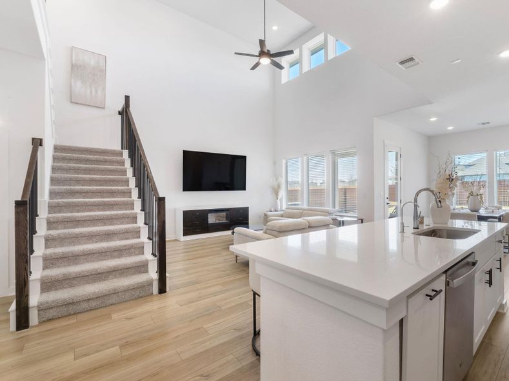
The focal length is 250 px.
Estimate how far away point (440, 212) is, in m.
2.406
